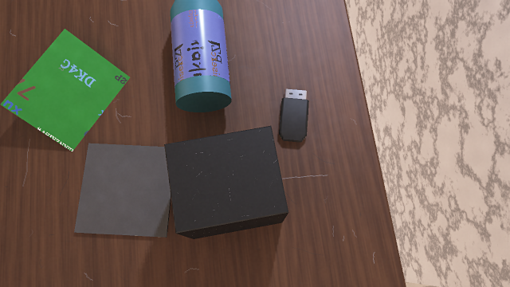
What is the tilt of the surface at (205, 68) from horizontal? 13°.
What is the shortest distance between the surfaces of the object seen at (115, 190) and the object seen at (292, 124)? 0.10 metres.
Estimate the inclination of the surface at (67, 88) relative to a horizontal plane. 26°.
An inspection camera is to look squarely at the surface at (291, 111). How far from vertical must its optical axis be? 0°.
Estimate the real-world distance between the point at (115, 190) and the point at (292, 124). 0.17 metres.
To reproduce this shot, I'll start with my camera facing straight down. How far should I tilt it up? 15°.
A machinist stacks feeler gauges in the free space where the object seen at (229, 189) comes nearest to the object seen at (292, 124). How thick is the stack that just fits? 0.02 metres.
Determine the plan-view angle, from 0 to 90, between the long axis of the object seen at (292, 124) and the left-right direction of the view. 85°.
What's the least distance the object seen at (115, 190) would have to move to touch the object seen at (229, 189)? 0.01 metres.
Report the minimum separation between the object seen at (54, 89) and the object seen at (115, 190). 0.01 metres.
